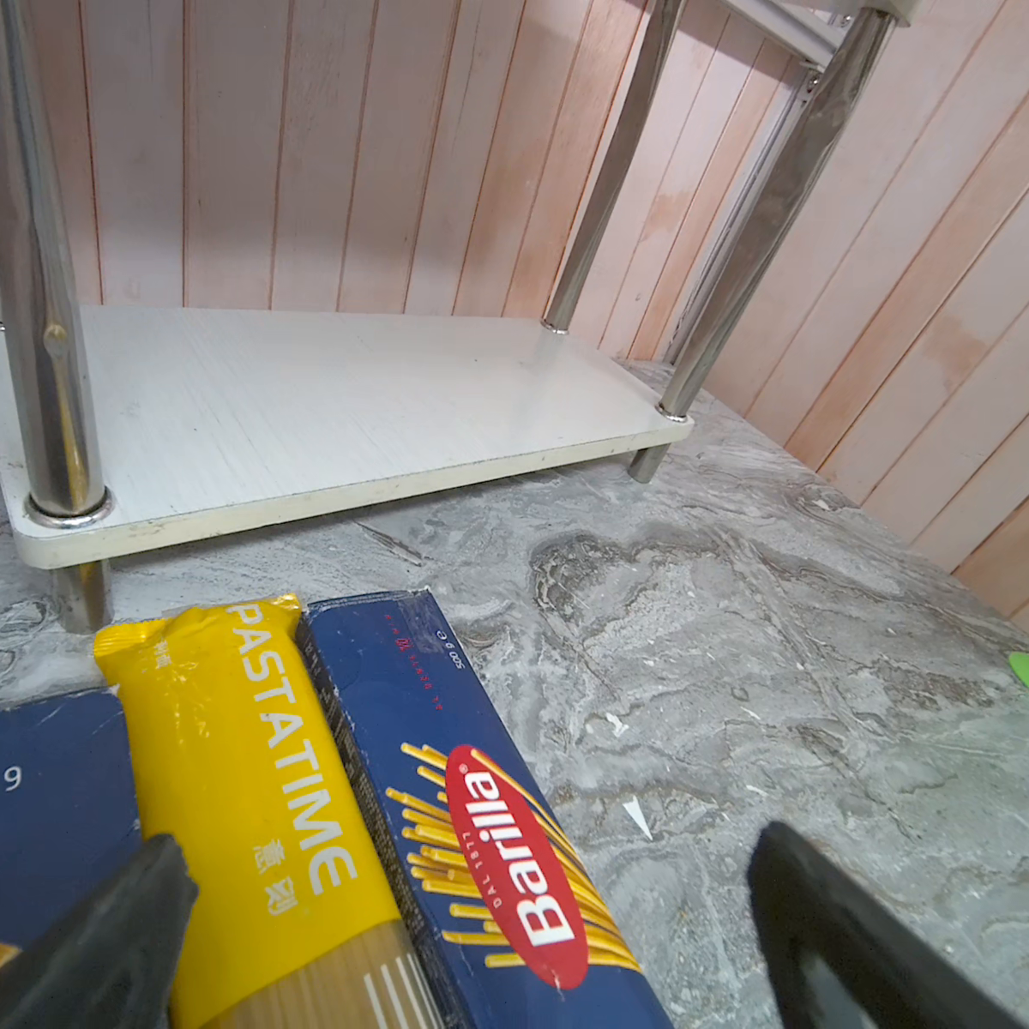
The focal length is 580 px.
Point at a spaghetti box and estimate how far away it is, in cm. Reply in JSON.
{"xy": [520, 945], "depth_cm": 19.2}
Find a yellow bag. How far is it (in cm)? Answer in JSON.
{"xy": [240, 777], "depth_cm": 21.1}
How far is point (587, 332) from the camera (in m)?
0.802
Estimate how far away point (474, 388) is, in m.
0.431
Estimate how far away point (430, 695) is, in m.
0.250
